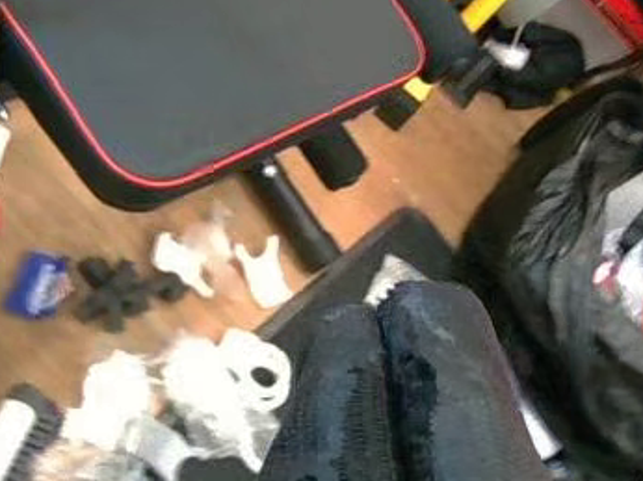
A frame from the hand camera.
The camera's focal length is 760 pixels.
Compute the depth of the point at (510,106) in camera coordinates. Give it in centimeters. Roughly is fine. approx. 137 centimeters
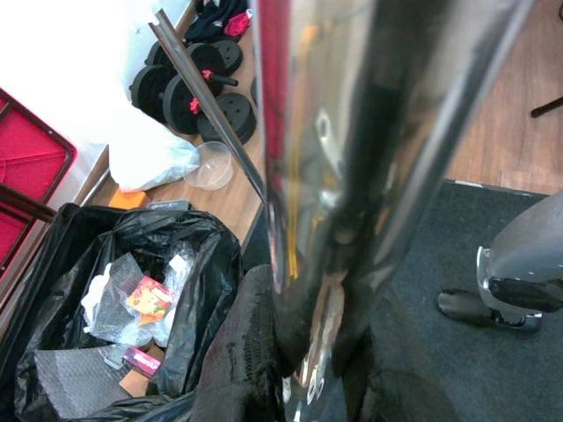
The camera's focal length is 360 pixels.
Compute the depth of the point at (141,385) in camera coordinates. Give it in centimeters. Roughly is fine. approx. 70 centimeters
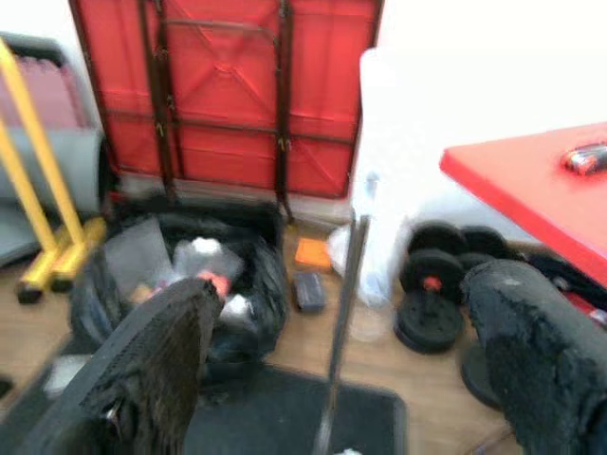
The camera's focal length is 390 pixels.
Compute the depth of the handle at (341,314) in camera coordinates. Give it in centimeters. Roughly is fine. approx. 44 centimeters
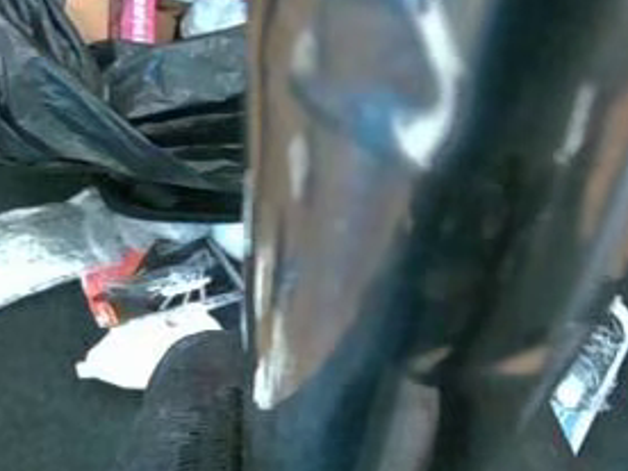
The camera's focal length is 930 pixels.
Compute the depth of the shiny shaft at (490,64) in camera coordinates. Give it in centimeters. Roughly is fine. approx. 5 centimeters
